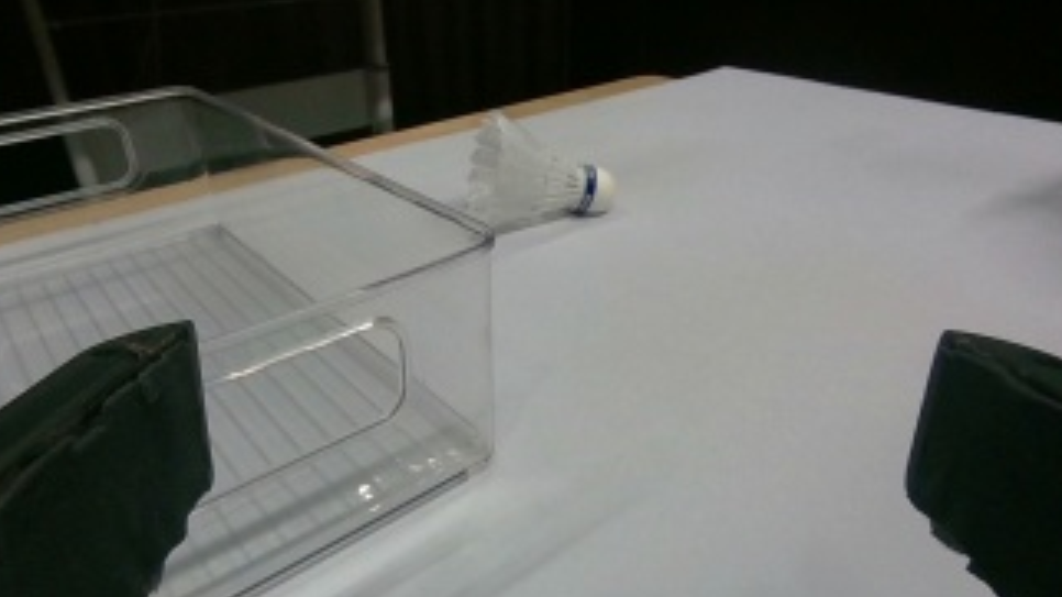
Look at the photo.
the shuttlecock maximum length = 7.0 centimeters
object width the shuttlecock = 4.7 centimeters
